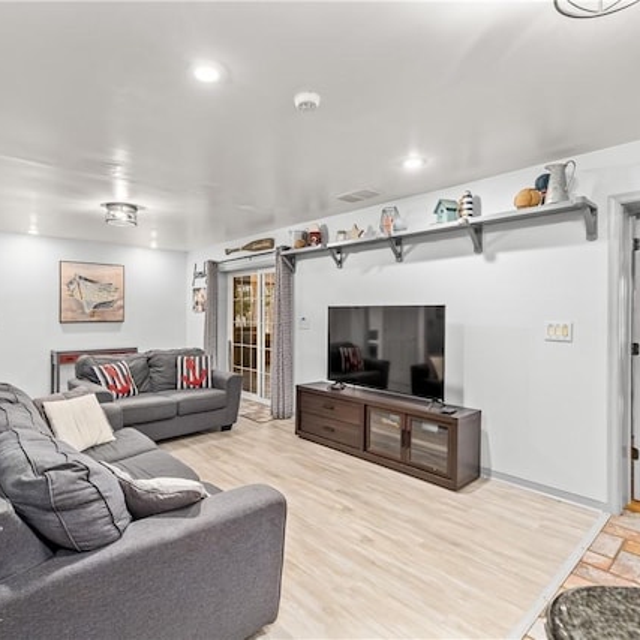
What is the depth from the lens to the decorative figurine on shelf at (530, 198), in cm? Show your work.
Opposite edges: (513, 201), (543, 195)
True size across the line of sight ≈ 21.3 cm
Size in the image = √((543 - 513)² + (201 - 195)²) = 31 px
Focal length ≈ 440 px
Distance from the camera = focal length · true size / size in the image = 440 · 21.3 / 31 = 302.3 cm
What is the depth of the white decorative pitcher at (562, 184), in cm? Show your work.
Opposite edges: (559, 161), (559, 202)
True size across the line of sight ≈ 27.9 cm
Size in the image = 202 - 161 = 41 px
Distance from the camera = focal length · true size / size in the image = 440 · 27.9 / 41 = 299.4 cm
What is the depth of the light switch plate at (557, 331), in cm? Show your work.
Opposite edges: (545, 332), (573, 332)
True size across the line of sight ≈ 19.7 cm
Size in the image = 573 - 545 = 28 px
Distance from the camera = focal length · true size / size in the image = 440 · 19.7 / 28 = 309.6 cm
